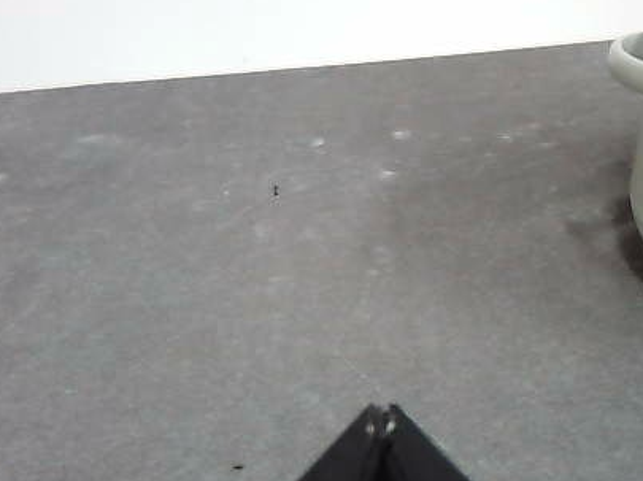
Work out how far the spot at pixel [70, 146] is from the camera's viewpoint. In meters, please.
The spot at pixel [70, 146] sits about 0.602 meters away.
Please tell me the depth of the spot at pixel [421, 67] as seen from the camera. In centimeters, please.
It's 70.6 centimeters away.
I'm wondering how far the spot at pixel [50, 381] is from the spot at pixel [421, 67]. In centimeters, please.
That's roughly 48.6 centimeters.
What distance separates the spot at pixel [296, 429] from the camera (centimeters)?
It's 29.7 centimeters away.
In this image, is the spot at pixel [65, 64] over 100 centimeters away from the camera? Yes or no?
no
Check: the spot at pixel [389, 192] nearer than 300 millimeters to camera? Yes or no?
no
